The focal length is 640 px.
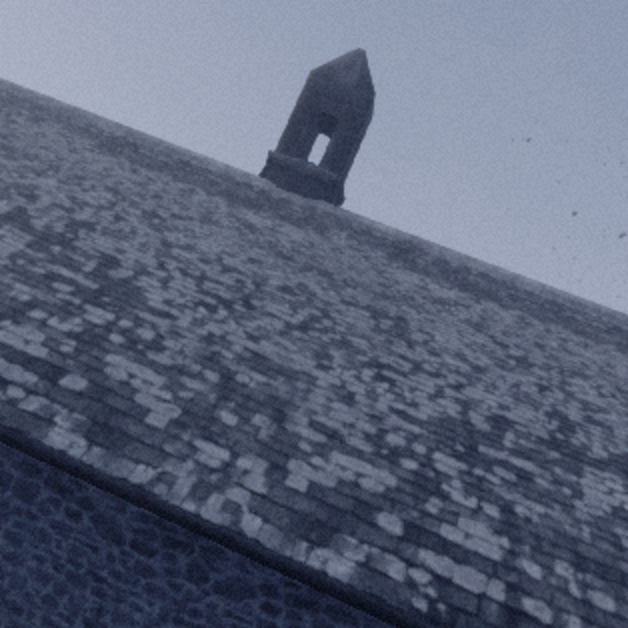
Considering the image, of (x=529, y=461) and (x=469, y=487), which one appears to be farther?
(x=529, y=461)

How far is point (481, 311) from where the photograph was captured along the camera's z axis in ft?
42.9

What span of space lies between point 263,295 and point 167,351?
8.32ft

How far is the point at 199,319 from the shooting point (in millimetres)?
10307

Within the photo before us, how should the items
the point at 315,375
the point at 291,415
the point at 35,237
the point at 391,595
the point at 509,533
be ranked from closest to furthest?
the point at 391,595 → the point at 509,533 → the point at 291,415 → the point at 315,375 → the point at 35,237

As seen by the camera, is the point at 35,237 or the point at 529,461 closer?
the point at 529,461

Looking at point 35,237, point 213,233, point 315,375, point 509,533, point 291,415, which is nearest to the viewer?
point 509,533

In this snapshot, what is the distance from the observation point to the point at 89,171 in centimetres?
1346

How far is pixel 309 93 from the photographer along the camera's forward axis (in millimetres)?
15410

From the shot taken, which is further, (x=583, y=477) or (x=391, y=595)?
(x=583, y=477)

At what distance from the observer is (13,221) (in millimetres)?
11078

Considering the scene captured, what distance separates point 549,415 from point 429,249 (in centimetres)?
505

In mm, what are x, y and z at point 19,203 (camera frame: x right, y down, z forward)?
(-5444, -2038, 11624)

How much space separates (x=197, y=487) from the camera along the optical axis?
7575 mm

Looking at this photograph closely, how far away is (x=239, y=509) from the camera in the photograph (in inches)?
295

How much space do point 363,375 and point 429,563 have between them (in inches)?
133

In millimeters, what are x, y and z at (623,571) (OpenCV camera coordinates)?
(3923, 3278, 8260)

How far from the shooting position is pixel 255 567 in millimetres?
7295

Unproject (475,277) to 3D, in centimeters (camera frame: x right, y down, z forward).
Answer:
(349, -80, 1409)

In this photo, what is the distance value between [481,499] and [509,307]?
19.2 ft

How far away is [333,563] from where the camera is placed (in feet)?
23.7

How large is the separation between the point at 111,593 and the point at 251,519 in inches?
71.8

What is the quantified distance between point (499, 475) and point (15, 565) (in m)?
6.41
